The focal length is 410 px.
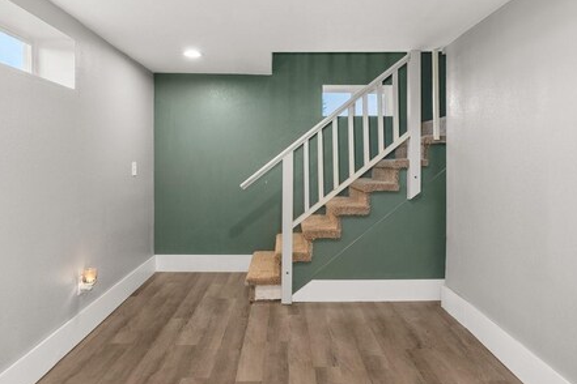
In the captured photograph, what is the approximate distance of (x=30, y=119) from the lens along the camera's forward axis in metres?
2.25

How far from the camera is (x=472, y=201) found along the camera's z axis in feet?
9.72

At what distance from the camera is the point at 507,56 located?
7.99ft

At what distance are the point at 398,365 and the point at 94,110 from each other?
2678 mm

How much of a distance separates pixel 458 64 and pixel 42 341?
3370 mm

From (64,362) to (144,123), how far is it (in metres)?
2.36

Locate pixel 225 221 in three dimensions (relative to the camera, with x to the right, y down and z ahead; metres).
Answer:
(-0.68, 0.31, 4.50)

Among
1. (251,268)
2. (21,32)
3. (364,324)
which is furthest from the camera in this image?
(251,268)

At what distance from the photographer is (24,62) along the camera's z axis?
2.57 meters

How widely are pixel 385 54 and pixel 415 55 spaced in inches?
32.7

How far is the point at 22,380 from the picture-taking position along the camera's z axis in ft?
7.20

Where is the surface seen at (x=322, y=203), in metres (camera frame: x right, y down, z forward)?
(0.30, 0.09, 3.60)

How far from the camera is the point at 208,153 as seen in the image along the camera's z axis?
4.47 metres

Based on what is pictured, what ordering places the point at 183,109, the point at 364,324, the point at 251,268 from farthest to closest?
the point at 183,109 → the point at 251,268 → the point at 364,324

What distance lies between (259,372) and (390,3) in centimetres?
229

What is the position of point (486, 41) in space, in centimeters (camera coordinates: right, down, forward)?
(132, -101, 269)

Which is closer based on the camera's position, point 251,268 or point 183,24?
point 183,24

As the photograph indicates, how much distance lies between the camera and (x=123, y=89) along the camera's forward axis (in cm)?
357

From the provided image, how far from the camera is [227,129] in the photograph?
14.6 feet

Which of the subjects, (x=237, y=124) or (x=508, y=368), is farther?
(x=237, y=124)

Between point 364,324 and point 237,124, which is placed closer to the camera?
point 364,324

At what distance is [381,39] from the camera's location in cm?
315

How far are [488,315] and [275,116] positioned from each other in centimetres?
274
